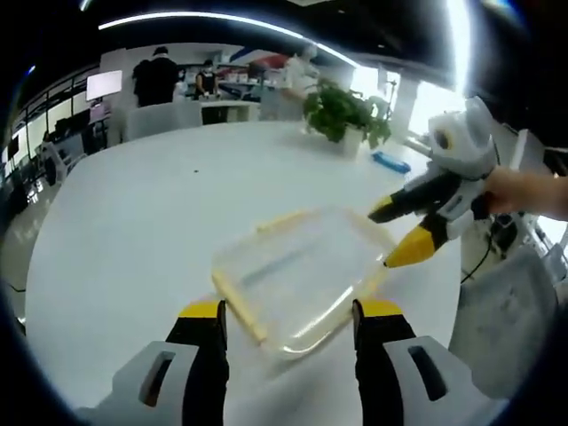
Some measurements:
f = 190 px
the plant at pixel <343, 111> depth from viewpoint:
57.2 cm.
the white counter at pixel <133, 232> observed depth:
22.6 cm.
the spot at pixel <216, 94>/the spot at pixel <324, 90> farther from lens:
The spot at pixel <216, 94>.
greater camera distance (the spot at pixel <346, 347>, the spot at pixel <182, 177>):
The spot at pixel <182, 177>.
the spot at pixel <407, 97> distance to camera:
323.2 cm.
